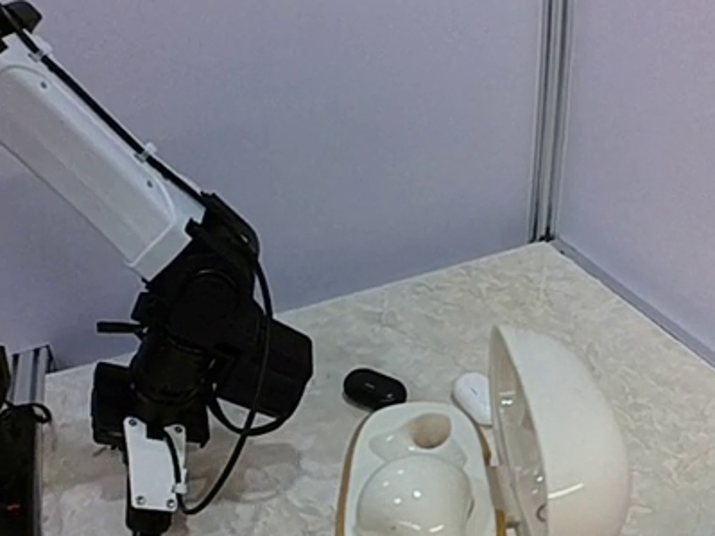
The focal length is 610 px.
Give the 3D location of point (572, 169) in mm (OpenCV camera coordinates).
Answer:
(303, -140, 821)

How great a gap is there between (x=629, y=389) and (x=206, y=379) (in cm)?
42.0

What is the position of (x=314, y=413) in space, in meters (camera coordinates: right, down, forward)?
(-0.044, 0.144, 0.598)

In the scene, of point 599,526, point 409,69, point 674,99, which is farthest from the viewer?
point 409,69

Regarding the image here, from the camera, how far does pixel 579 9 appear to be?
28.28 inches

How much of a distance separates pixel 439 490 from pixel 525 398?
0.056 feet

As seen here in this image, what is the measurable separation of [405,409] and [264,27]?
2.060 ft

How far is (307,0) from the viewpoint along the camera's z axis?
2.110ft

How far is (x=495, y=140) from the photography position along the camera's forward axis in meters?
0.82

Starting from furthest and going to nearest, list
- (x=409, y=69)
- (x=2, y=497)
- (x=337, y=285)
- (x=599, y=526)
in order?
(x=337, y=285) → (x=409, y=69) → (x=2, y=497) → (x=599, y=526)

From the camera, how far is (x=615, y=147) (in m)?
0.73

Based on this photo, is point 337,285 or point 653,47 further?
point 337,285

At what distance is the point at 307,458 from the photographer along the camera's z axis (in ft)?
1.79

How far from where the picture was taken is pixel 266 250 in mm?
771

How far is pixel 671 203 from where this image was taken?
65.9cm

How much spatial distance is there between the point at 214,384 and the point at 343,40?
42.9 cm

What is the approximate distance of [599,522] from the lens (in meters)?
0.07

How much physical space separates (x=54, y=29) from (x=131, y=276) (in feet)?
1.01

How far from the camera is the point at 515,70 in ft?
2.56

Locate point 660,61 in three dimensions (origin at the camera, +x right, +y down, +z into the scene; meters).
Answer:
(0.345, -0.239, 0.616)

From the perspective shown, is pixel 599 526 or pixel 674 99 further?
pixel 674 99

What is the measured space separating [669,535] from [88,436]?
1.834 feet

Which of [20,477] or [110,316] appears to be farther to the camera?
[110,316]
